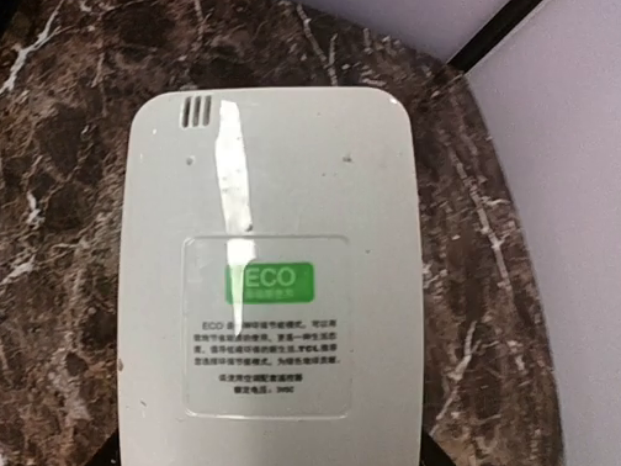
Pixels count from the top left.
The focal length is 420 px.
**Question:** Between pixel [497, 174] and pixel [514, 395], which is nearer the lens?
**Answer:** Pixel [514, 395]

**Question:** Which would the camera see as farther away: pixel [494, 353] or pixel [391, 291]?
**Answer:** Pixel [494, 353]

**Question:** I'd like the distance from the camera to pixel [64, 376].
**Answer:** 240 mm

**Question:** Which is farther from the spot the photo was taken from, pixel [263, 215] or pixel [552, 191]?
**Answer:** Pixel [552, 191]

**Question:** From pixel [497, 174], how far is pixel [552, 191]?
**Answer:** 94 mm

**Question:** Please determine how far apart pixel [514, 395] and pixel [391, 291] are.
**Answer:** 480 mm

